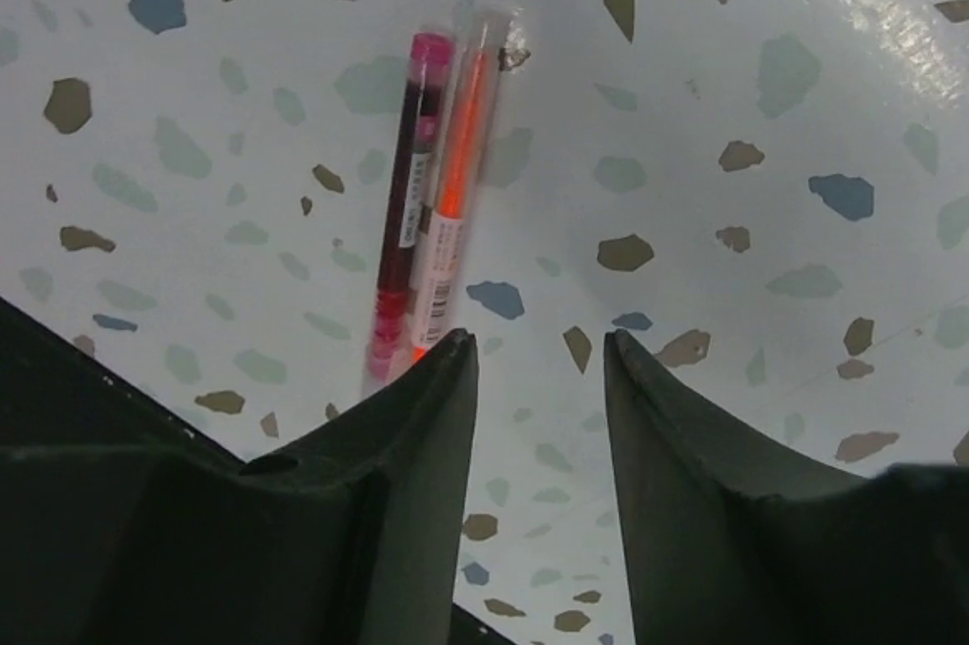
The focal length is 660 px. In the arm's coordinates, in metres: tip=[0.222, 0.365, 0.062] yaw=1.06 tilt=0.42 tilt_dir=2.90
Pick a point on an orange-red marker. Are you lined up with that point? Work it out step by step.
Orange-red marker: at (448, 196)
Going straight down, the gripper lands at: (559, 251)
Offset right in the picture ~ -0.029 m
Offset up in the picture ~ 0.019 m
Picture right, in the arm's axes = (cos(yaw), sin(yaw)) = (cos(1.06), sin(1.06)) = (0.489, 0.872)
Picture up, in the arm's axes = (-sin(yaw), cos(yaw)) = (-0.872, 0.489)
Move = offset right * picture right + offset up * picture up = -0.029 * (0.489, 0.872) + 0.019 * (-0.872, 0.489) = (-0.031, -0.016) m
New position = tip + move = (0.222, 0.365) + (-0.031, -0.016) = (0.191, 0.349) m
Distance to move = sqrt((-0.031)**2 + (-0.016)**2) = 0.035 m
Lined up (within 0.02 m)? 0.035 >= 0.02, so no
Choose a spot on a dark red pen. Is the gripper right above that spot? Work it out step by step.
Dark red pen: at (400, 229)
Going straight down, the gripper lands at: (559, 251)
Offset right in the picture ~ -0.044 m
Offset up in the picture ~ 0.009 m
Picture right, in the arm's axes = (cos(yaw), sin(yaw)) = (cos(1.06), sin(1.06)) = (0.489, 0.872)
Picture up, in the arm's axes = (-sin(yaw), cos(yaw)) = (-0.872, 0.489)
Move = offset right * picture right + offset up * picture up = -0.044 * (0.489, 0.872) + 0.009 * (-0.872, 0.489) = (-0.029, -0.034) m
New position = tip + move = (0.222, 0.365) + (-0.029, -0.034) = (0.193, 0.331) m
Distance to move = sqrt((-0.029)**2 + (-0.034)**2) = 0.045 m
Lined up (within 0.02 m)? 0.045 >= 0.02, so no
